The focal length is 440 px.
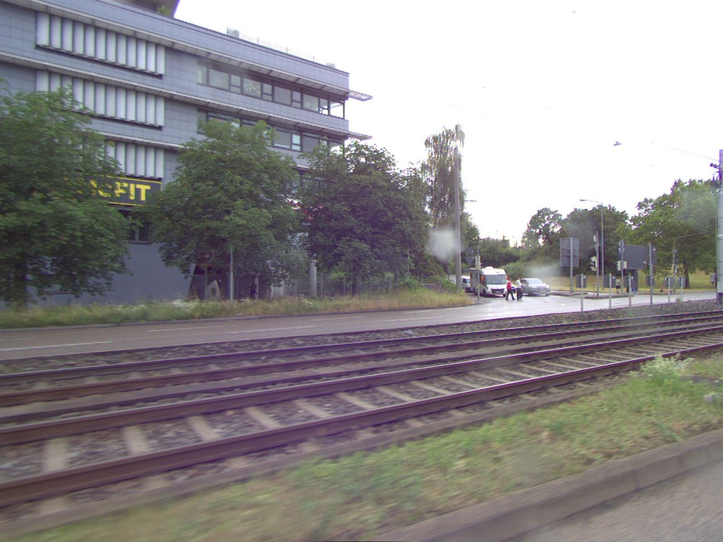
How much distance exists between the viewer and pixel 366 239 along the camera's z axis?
26049 millimetres

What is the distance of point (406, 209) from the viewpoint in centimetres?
2863

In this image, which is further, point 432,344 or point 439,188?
point 439,188

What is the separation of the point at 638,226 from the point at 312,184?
62411mm

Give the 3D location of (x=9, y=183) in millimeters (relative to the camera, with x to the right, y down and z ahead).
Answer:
(-13793, -3288, 17504)

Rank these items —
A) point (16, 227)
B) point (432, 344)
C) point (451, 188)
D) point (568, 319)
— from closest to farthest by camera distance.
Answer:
point (432, 344) → point (568, 319) → point (16, 227) → point (451, 188)

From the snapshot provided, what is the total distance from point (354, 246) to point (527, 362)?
1835cm

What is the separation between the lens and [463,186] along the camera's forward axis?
52216 millimetres

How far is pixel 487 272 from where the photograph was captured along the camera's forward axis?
48.7 metres

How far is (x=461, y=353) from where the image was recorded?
8613mm

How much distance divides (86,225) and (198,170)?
22.7ft

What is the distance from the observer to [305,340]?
10.2 m

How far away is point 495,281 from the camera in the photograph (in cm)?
4390

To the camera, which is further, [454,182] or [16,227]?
[454,182]

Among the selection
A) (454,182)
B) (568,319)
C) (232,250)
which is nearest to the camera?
(568,319)

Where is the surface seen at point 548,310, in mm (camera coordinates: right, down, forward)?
(6918, 1409, 16371)

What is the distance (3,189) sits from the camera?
55.3ft

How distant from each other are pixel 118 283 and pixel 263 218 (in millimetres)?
15458

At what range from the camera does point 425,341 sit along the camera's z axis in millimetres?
10968

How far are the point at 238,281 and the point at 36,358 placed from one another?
27.7m

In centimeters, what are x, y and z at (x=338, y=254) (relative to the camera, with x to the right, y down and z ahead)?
(-146, -100, 2836)

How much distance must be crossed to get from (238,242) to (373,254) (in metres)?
7.92

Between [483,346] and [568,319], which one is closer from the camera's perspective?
[483,346]
